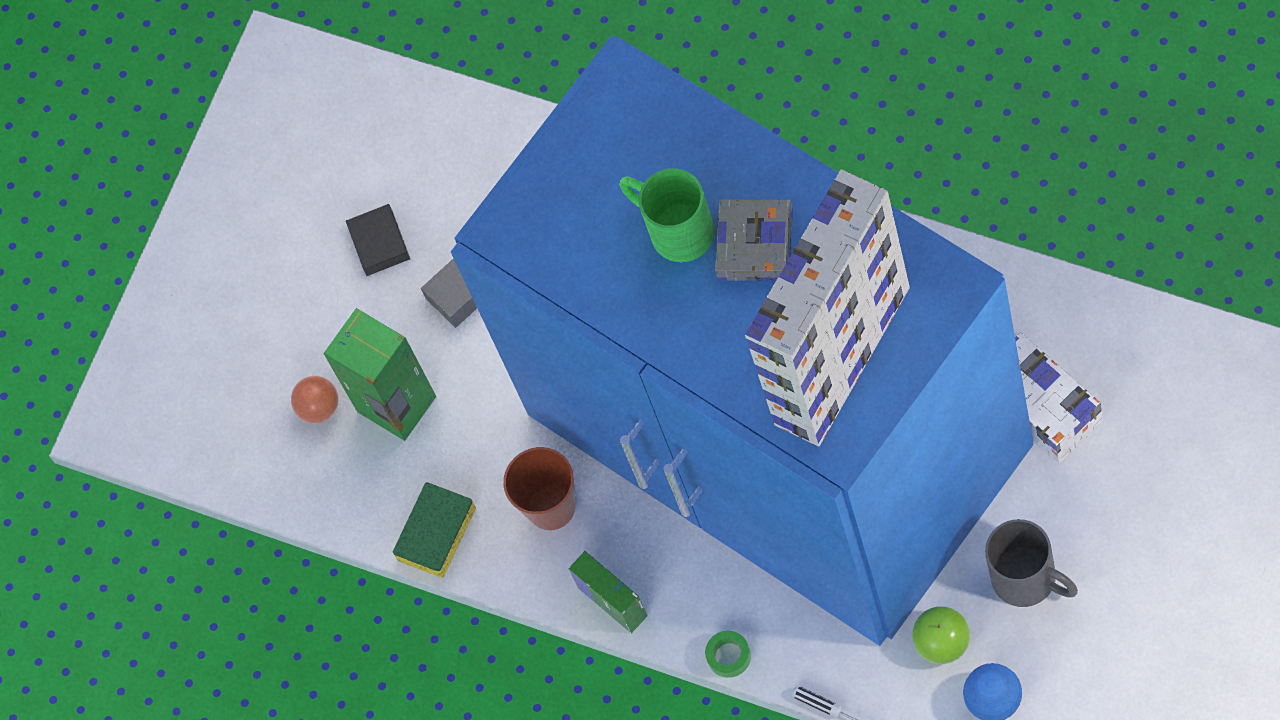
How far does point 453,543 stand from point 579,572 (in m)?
0.177

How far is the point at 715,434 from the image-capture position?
465.4cm

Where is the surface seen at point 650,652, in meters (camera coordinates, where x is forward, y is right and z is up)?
(5.063, 0.012, -0.338)

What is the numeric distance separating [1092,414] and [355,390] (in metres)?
0.856

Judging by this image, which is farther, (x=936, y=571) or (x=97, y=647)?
(x=97, y=647)

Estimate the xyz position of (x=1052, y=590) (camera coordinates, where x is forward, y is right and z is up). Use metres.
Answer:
(4.996, 0.470, -0.263)

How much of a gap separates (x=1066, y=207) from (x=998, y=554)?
3.150 feet

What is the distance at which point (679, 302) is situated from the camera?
4.665m

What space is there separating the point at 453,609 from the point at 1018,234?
90.6 centimetres

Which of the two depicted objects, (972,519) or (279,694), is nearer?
(972,519)

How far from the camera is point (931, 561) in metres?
4.989

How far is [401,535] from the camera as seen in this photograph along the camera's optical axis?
5128 millimetres

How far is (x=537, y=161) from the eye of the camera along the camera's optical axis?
15.580 feet

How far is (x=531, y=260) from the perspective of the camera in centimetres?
470.7

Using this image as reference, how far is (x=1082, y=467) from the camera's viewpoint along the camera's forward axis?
5.070 m

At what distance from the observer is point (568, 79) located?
6.047 metres

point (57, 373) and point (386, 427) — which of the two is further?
point (57, 373)
